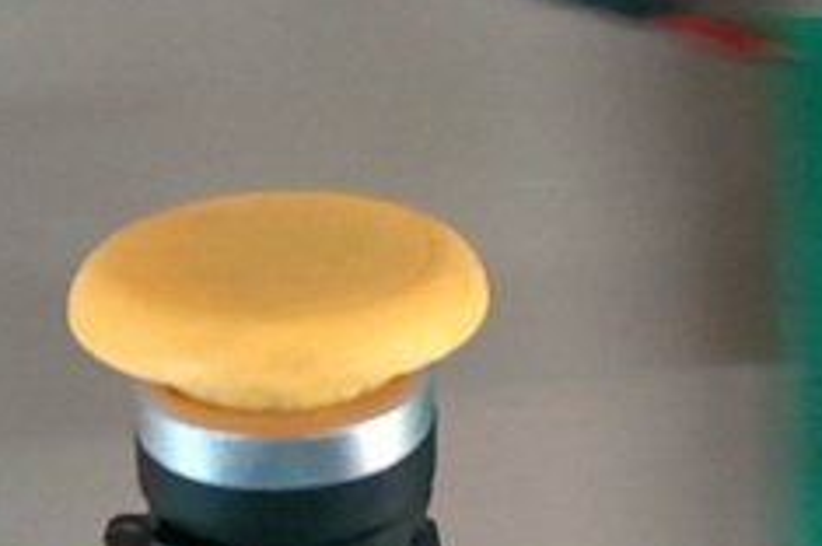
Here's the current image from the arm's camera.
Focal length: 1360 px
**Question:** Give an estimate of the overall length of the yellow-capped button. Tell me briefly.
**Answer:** In real life, the yellow-capped button is about 0.035m long.

